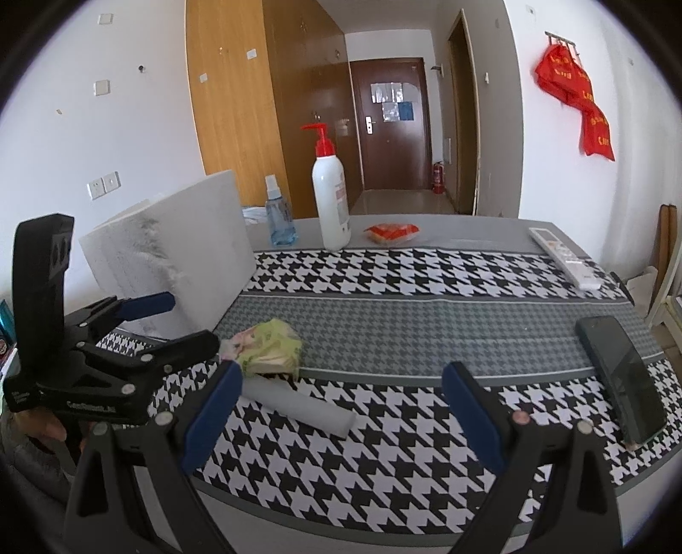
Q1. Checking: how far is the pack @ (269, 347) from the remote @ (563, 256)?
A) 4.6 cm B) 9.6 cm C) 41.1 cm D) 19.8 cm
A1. C)

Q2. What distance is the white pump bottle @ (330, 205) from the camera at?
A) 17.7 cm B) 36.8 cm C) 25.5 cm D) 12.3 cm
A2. B)

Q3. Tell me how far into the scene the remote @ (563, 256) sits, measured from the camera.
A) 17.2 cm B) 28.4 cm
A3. B)

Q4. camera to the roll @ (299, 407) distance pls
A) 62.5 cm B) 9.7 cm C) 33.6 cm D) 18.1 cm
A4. D)

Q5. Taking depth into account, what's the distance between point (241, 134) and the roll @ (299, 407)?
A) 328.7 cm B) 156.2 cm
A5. B)

